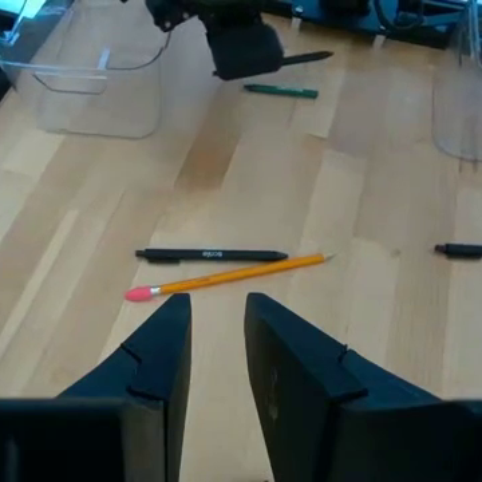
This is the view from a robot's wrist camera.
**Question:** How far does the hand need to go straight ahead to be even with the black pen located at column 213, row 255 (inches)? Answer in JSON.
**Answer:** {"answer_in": 11.5}

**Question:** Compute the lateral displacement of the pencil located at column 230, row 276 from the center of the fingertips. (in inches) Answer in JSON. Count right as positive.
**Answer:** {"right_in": 1.5}

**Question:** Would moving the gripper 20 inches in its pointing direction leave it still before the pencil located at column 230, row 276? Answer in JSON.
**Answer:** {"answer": false}

